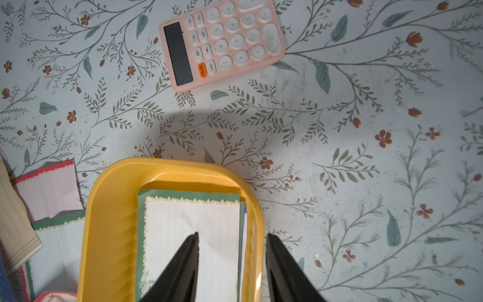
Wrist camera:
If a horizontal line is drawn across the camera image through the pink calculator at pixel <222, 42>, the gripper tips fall below it.
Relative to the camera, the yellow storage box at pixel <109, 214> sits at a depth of 17.7 centimeters.
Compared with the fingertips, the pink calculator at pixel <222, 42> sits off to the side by 1.7 centimeters to the left.
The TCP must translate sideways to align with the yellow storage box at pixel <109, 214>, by 13.1 centimeters to the left.
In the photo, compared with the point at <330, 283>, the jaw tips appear higher.
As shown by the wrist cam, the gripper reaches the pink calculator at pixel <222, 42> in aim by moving up.
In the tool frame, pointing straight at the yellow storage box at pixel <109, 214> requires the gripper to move down.
